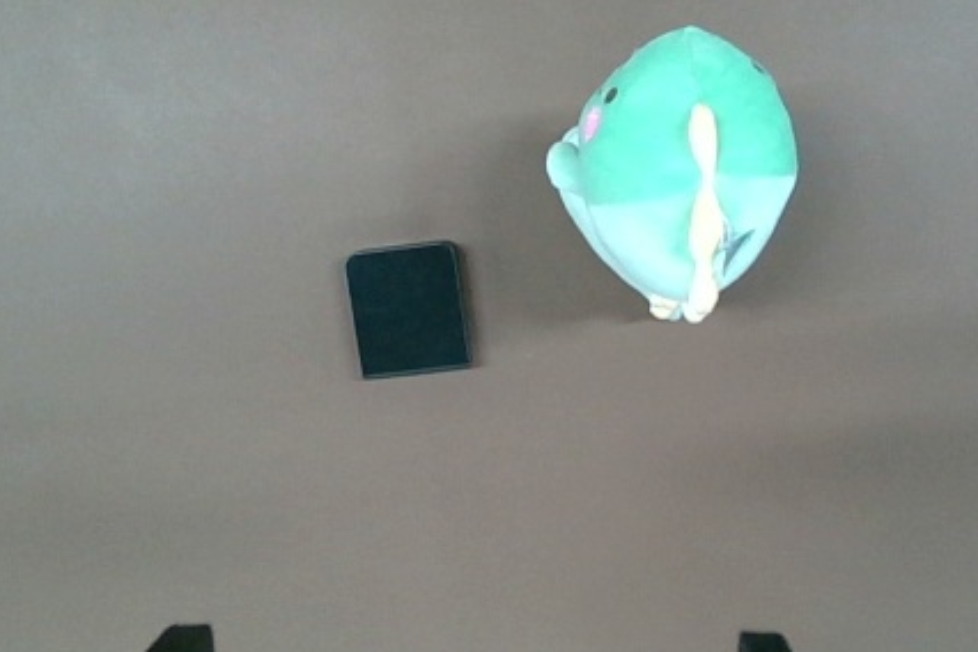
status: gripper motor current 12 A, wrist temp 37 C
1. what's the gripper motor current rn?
12 A
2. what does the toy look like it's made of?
It looks like soft plush fabric.
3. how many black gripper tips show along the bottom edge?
two
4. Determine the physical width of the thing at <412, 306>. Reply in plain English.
Maybe 7.8 cm.
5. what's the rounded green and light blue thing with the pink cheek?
It's a plush toy.
